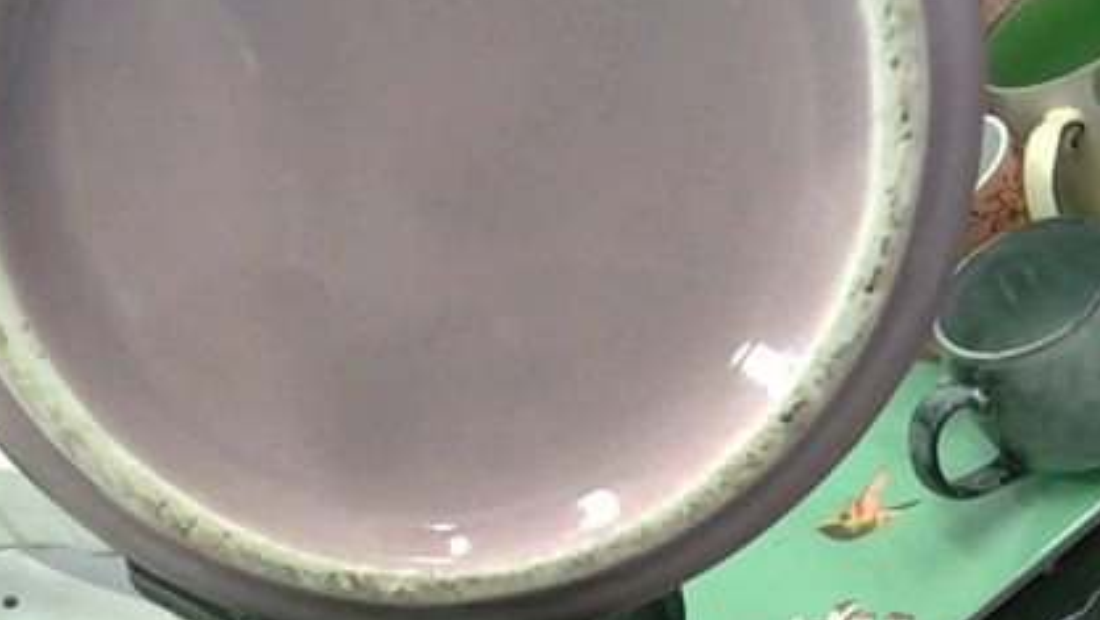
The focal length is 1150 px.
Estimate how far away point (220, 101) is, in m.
0.090
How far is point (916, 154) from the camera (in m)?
0.090
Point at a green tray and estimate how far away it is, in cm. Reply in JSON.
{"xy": [845, 597], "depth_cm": 55.3}
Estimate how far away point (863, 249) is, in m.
0.093
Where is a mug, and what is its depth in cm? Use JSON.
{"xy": [1072, 346], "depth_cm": 44.1}
